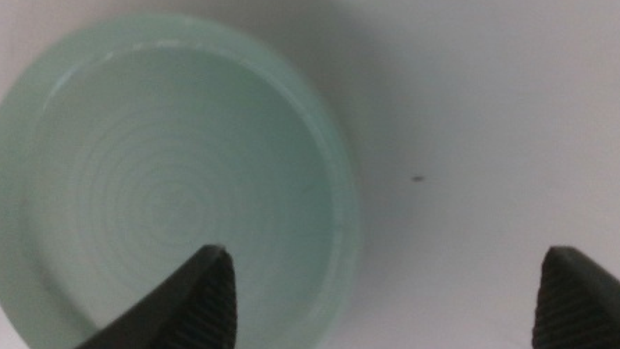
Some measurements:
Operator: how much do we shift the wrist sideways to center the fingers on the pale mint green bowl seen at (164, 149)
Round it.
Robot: left by 9 centimeters
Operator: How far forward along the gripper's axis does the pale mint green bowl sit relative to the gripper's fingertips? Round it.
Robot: around 17 centimeters
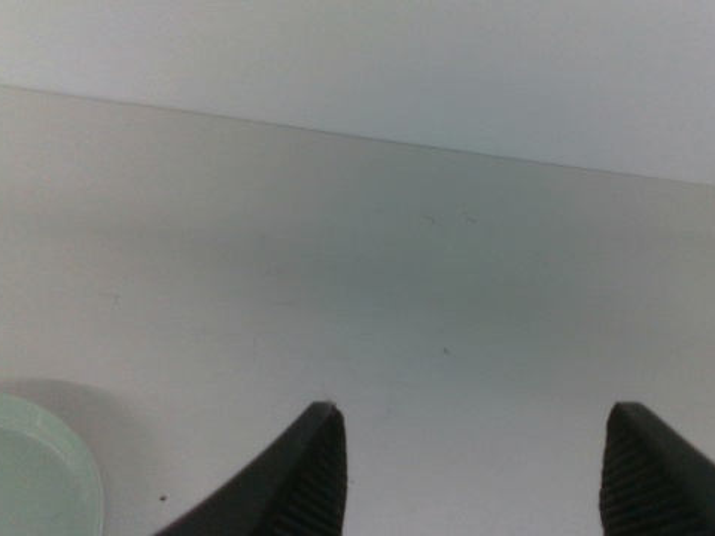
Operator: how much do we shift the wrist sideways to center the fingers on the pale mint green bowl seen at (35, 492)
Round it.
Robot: left by 23 centimeters
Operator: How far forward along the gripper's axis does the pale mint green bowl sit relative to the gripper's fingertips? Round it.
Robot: around 20 centimeters
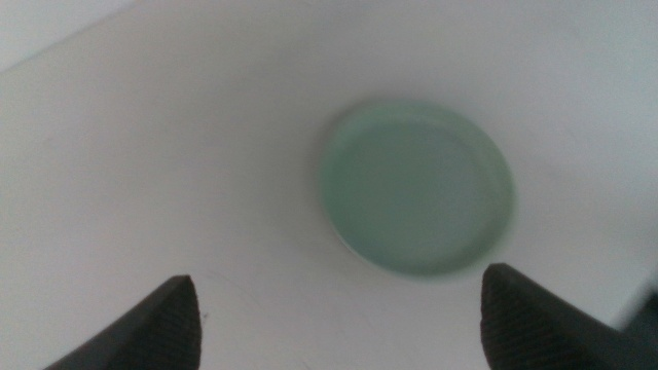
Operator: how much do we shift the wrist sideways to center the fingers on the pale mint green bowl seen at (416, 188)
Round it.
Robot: right by 8 centimeters
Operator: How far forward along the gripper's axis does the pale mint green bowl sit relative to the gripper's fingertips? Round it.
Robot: around 33 centimeters
